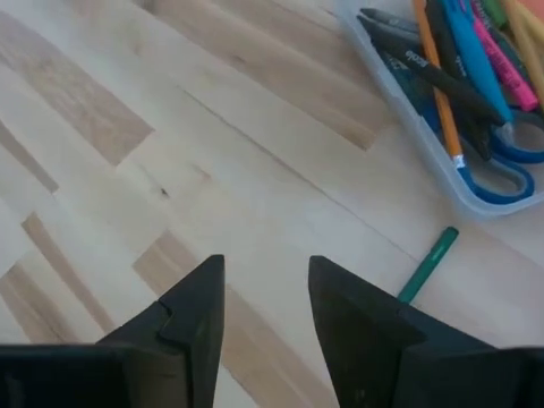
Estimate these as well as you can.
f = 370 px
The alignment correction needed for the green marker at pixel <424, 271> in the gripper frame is 110 mm right and 63 mm down.
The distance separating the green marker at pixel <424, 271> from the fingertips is 165 mm.
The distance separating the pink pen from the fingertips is 243 mm.
